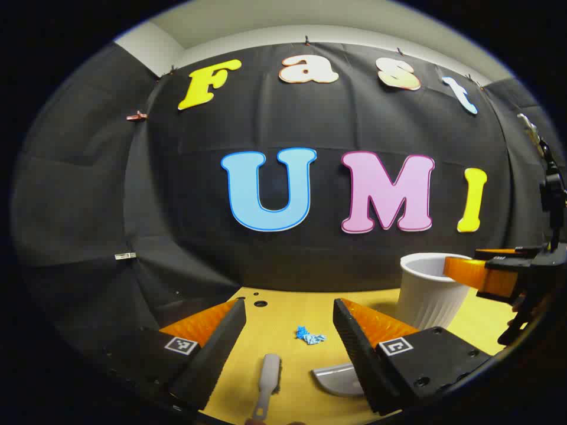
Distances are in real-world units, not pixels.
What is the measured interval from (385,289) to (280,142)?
0.784 metres

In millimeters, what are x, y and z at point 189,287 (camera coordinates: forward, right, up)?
(697, -415, -371)

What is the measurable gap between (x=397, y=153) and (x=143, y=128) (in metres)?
1.162

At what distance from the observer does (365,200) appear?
590mm

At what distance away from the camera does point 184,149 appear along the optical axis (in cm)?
69.0

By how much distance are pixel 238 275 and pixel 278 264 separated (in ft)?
0.626

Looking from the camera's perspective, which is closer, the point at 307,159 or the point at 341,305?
the point at 341,305

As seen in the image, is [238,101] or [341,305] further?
[238,101]

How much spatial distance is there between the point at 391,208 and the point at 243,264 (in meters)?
0.609

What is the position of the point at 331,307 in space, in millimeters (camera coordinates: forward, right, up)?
(598, 172, -395)

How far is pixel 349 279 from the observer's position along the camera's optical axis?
0.670m

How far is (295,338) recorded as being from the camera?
425mm

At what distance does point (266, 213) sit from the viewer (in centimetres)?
64.8

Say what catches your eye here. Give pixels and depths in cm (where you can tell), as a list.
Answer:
- grey dustpan [339, 379]
- small grey broom [267, 383]
- yellow desktop [297, 307]: 61.9 cm
- white bin [428, 289]

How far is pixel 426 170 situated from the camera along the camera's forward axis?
1.645 feet

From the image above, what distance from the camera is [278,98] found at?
0.606m

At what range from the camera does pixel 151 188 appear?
0.710 m
